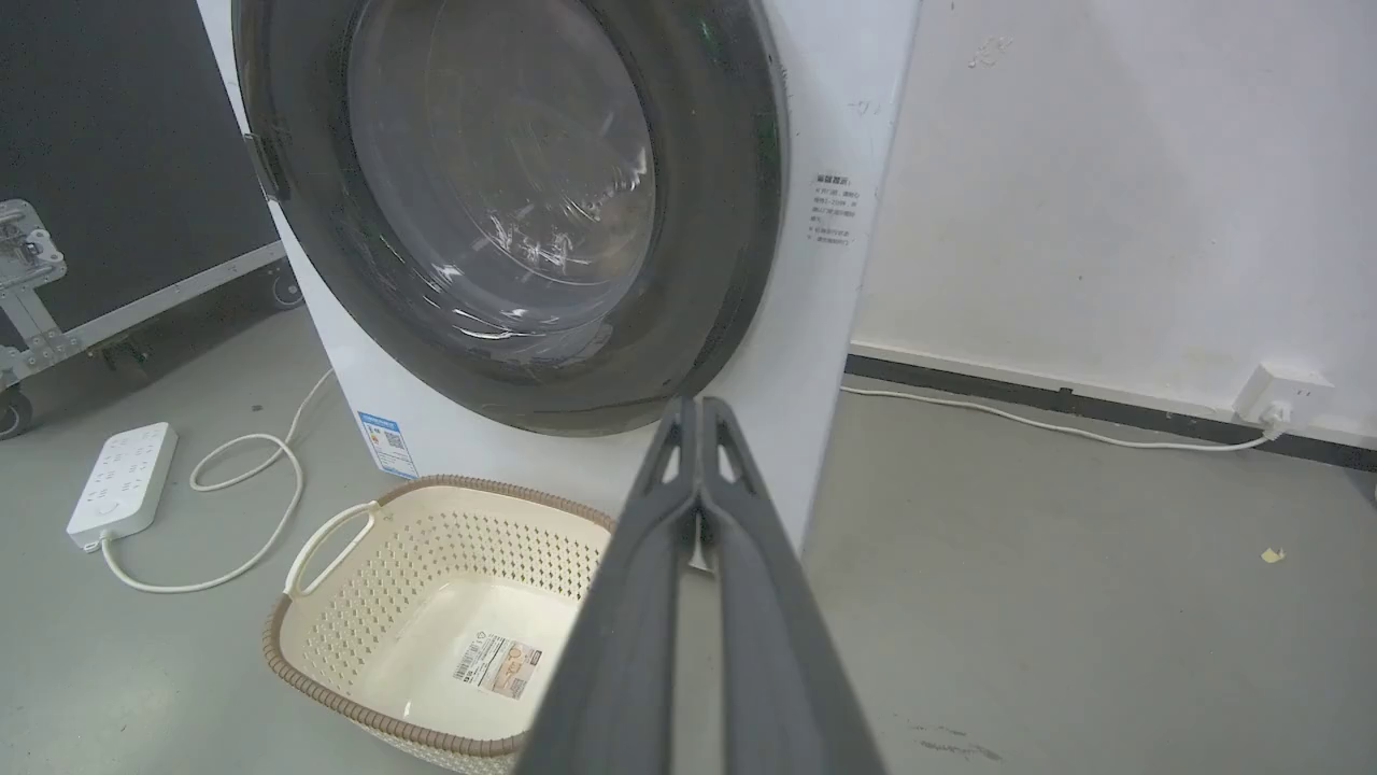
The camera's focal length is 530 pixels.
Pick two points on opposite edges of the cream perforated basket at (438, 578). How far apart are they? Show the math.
Physical span ≈ 25.6 cm
Endpoints: (374, 733), (480, 480)
Apparent span = √((480 - 374)² + (733 - 480)²) = 274 px
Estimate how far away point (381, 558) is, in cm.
57.2
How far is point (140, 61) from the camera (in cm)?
84.4
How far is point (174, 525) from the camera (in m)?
0.73
